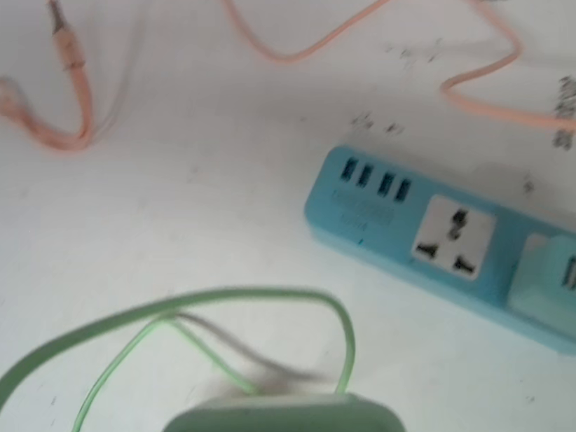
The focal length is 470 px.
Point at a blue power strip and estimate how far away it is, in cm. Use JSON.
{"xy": [537, 277], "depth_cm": 18.8}
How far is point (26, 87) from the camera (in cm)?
36.3
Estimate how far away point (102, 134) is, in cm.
33.7
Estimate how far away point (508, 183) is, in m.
0.277
